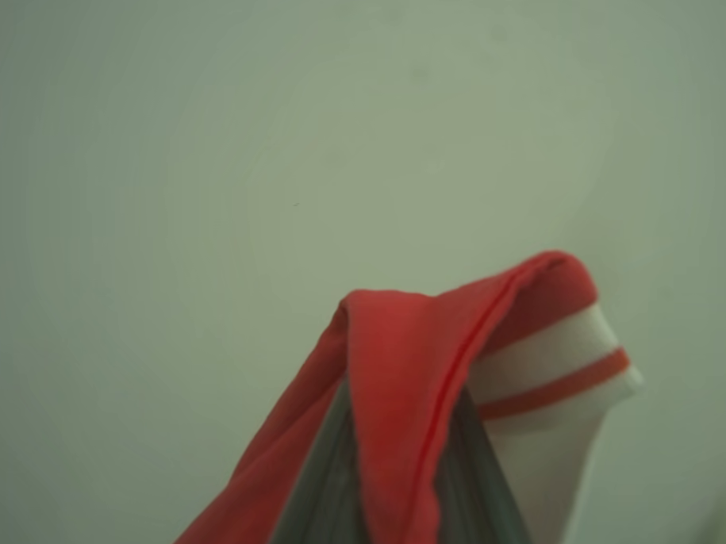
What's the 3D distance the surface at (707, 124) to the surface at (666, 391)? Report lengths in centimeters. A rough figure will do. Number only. 67
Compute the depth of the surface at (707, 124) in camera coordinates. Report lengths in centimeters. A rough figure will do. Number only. 77
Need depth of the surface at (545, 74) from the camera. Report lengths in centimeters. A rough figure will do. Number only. 58
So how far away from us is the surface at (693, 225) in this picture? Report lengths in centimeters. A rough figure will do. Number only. 82
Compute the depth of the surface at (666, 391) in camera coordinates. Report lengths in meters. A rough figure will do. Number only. 0.91
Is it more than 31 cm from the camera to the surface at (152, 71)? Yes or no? yes
